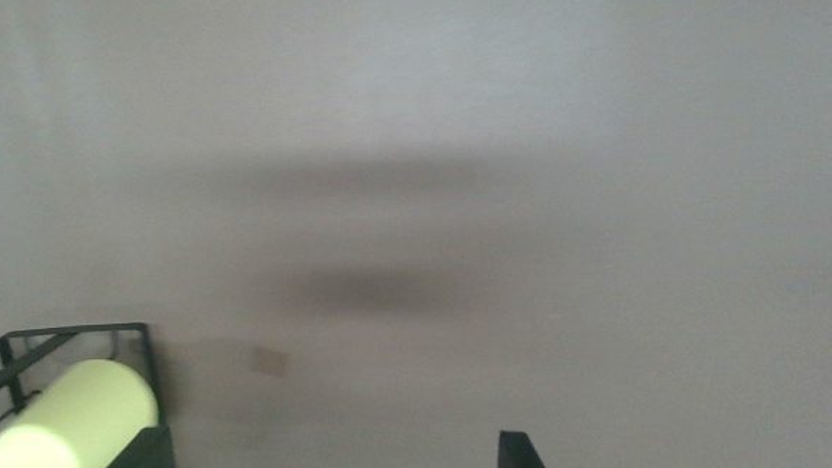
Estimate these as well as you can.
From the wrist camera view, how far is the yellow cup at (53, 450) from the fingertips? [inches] approx. 10.0 inches
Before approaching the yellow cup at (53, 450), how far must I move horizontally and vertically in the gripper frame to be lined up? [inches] 7.1 inches to the left, then 3.3 inches down
